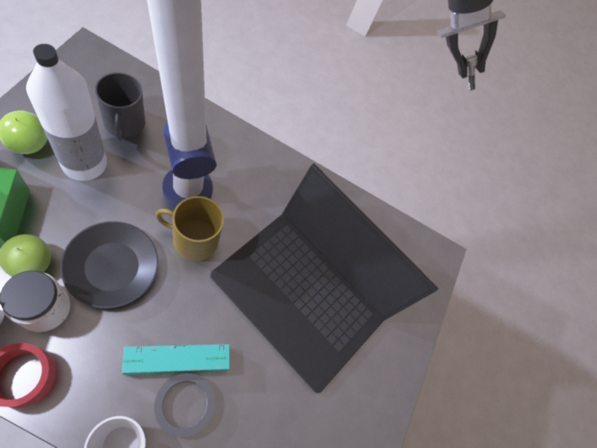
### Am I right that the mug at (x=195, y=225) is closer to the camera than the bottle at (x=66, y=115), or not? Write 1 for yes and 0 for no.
0

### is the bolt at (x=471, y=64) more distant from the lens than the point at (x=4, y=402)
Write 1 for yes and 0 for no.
1

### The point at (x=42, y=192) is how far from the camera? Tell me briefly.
Its depth is about 874 millimeters.

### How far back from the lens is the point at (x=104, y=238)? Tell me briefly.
Looks like 860 millimeters.

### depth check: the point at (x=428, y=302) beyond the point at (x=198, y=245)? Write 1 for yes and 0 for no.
1

